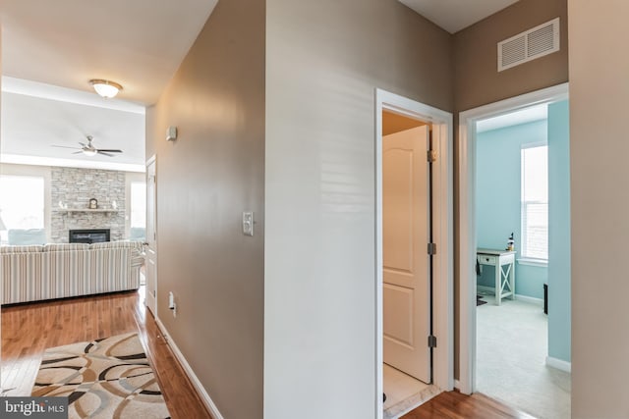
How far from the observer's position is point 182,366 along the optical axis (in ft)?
9.09

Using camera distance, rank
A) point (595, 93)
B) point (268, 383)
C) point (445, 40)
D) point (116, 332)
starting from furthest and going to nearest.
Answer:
point (116, 332) > point (445, 40) > point (268, 383) > point (595, 93)

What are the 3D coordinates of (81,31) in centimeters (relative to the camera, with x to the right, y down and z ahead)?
(-186, -141, 243)

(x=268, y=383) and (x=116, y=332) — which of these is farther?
(x=116, y=332)

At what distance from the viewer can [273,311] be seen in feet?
4.93

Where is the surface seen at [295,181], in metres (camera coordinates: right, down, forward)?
(-0.10, -0.15, 1.58)

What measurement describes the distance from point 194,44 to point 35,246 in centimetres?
441

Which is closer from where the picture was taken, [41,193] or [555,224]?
[555,224]

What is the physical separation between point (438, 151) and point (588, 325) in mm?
1752

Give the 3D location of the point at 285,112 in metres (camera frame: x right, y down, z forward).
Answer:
(-0.15, -0.49, 1.54)

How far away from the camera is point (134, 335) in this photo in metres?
3.52

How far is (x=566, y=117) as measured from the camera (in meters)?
2.85

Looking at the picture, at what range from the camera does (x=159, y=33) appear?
247 cm

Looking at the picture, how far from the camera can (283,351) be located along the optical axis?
1529 mm

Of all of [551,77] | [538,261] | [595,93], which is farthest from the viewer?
[538,261]

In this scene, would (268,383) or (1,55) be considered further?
(1,55)

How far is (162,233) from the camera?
3557mm

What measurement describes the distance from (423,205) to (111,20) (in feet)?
9.20

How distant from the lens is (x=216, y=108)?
2129 mm

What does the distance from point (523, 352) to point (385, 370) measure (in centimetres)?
154

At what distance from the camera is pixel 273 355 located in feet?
4.91

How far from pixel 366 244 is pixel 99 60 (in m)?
3.03

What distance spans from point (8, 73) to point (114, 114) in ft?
6.17
